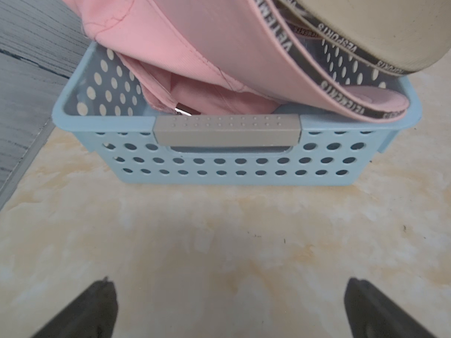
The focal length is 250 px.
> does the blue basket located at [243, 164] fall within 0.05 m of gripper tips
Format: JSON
{"result": false}
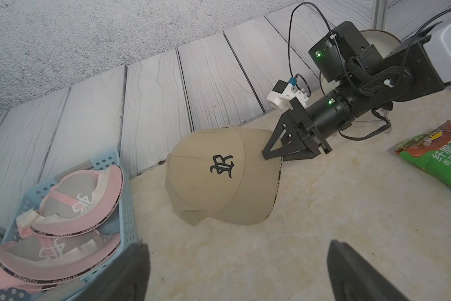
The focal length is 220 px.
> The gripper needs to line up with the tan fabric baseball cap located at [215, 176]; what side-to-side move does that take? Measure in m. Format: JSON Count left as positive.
{"left_m": 0.028}
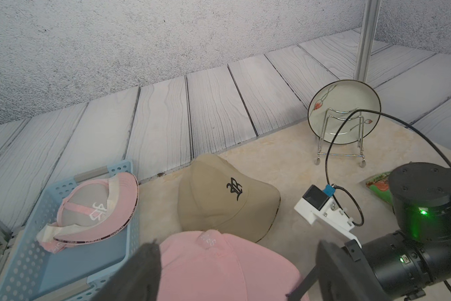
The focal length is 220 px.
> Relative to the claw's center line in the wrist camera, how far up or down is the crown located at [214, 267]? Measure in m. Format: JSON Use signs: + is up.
{"up_m": -0.230}
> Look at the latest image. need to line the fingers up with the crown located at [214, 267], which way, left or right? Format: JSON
{"result": "left"}
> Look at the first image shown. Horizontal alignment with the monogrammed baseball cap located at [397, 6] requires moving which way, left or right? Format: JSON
{"result": "right"}
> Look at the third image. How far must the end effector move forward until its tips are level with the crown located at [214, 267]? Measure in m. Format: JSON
{"result_m": 0.136}
